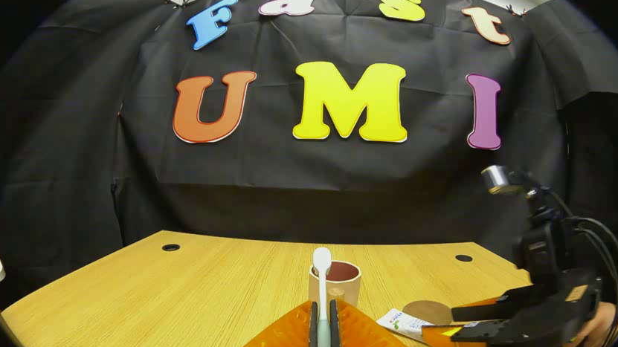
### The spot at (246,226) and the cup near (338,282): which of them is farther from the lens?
The spot at (246,226).

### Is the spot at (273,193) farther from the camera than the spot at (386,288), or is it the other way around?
The spot at (273,193).

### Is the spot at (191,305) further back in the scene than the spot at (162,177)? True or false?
False.

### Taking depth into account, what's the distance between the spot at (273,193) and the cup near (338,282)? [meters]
0.444 m.

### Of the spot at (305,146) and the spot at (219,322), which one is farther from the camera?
The spot at (305,146).

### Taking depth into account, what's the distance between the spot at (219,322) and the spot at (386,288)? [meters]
0.301 m.

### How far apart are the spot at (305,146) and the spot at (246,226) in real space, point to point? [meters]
0.316 m.

